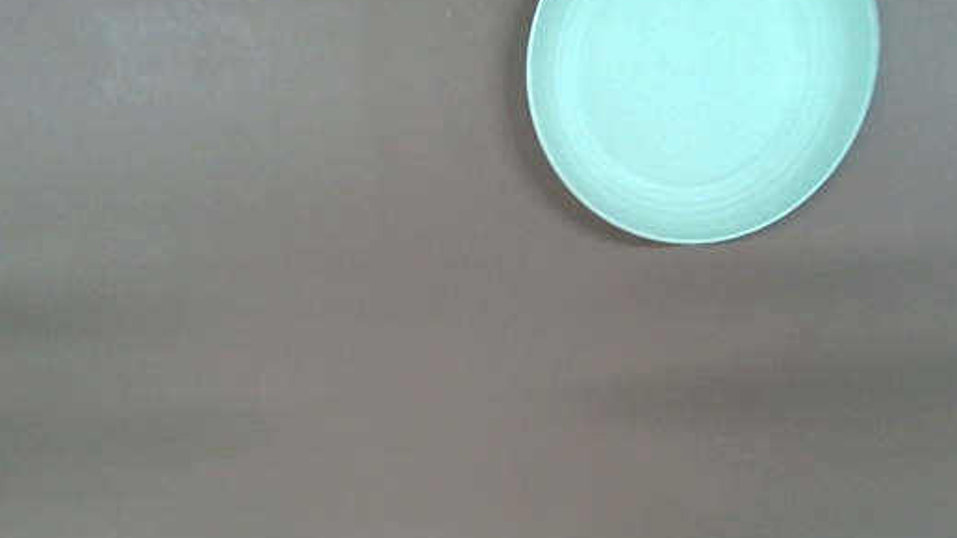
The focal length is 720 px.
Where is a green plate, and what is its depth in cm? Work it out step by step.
Position in the image: (701, 47)
Endpoints: (527, 70), (876, 70)
Size in pixels = 876 − 527 = 349 px
Physical size ≈ 22.9 cm
Distance = focal length × physical size / size in pixels = 720 × 22.9 / 349 = 47.2 cm
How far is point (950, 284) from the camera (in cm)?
53.0
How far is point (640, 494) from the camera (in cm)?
58.1
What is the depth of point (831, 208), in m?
0.51
